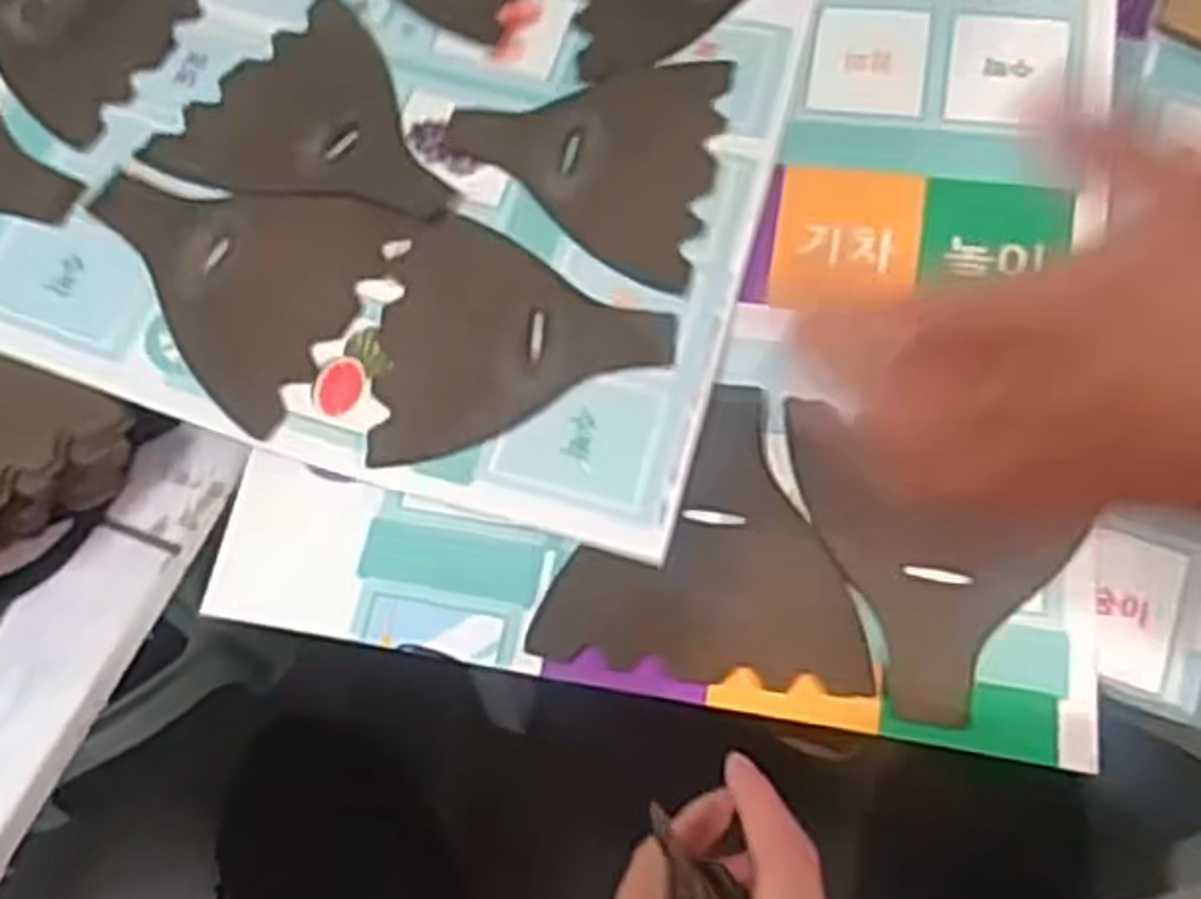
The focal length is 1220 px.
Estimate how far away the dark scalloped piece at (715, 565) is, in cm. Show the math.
Edge pixels: (525, 637), (866, 637)
Real span ≈ 15.5 cm
Apparent span = 866 - 525 = 341 px
Depth = focal length · real span / apparent span = 1220 · 15.5 / 341 = 55.5 cm
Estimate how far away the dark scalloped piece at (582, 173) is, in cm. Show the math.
Edge pixels: (444, 131), (723, 131)
Real span ≈ 14.8 cm
Apparent span = 723 - 444 = 279 px
Depth = focal length · real span / apparent span = 1220 · 14.8 / 279 = 64.7 cm
